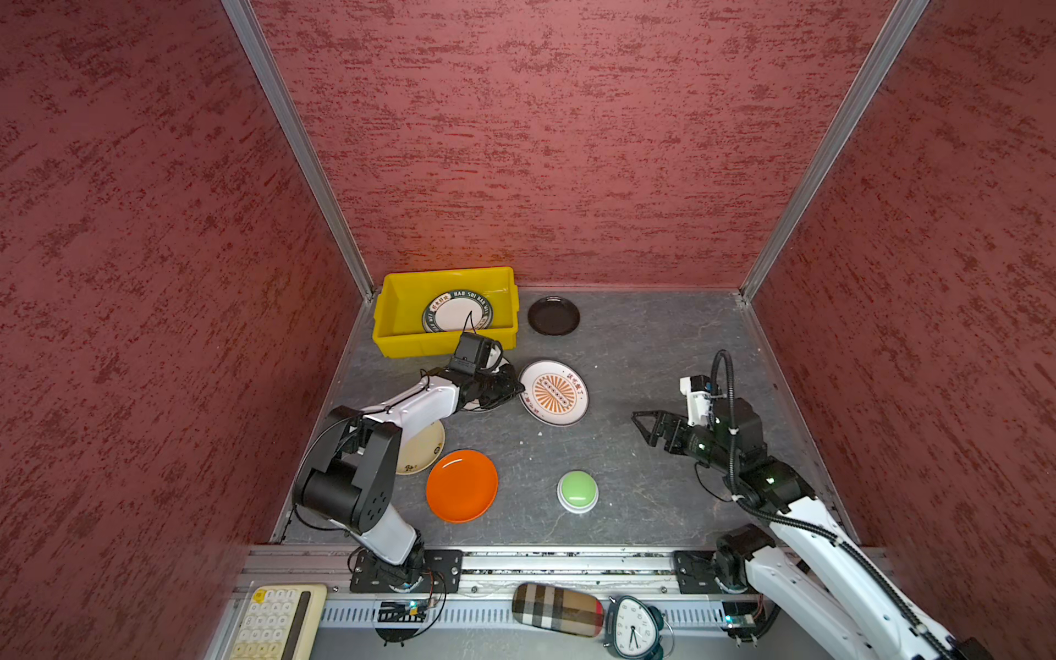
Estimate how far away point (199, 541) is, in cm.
65.4
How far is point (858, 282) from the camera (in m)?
0.858
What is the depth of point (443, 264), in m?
1.213
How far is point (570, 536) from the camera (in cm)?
79.8
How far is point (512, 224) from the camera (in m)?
1.096
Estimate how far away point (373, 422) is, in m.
0.501
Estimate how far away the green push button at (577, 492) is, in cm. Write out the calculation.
Opposite edges: (577, 470), (577, 513)
Physical span ≈ 8.6 cm
Apparent span = 513 − 470 = 43 px
Focal length ≈ 400 px
Depth = focal length × physical span ÷ apparent span = 400 × 8.6 ÷ 43 = 80.0 cm
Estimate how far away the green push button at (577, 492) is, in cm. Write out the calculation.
Opposite edges: (555, 492), (599, 492)
Physical span ≈ 9.1 cm
Apparent span = 599 − 555 = 44 px
Depth = focal length × physical span ÷ apparent span = 400 × 9.1 ÷ 44 = 82.7 cm
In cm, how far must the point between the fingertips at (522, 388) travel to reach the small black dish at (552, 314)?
31.0
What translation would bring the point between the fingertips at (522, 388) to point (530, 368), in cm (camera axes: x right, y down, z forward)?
1.7, -4.3, 3.9
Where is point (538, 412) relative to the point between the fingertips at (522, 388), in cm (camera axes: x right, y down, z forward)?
3.7, 5.2, -2.0
